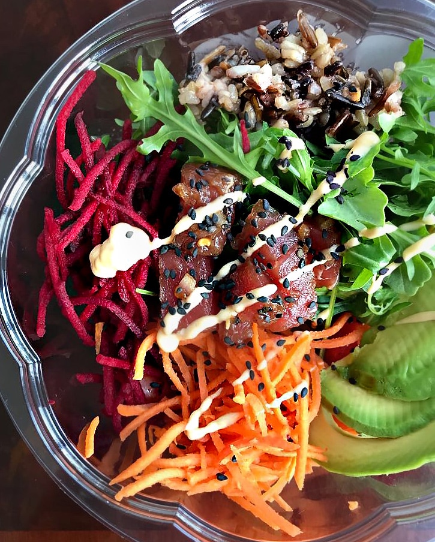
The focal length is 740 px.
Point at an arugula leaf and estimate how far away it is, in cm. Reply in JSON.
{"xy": [357, 205], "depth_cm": 23.4}
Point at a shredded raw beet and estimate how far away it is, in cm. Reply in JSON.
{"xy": [87, 227], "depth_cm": 24.4}
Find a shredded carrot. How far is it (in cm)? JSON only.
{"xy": [231, 419], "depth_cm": 24.1}
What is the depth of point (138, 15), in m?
0.26
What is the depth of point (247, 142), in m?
0.24
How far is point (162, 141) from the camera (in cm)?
23.9
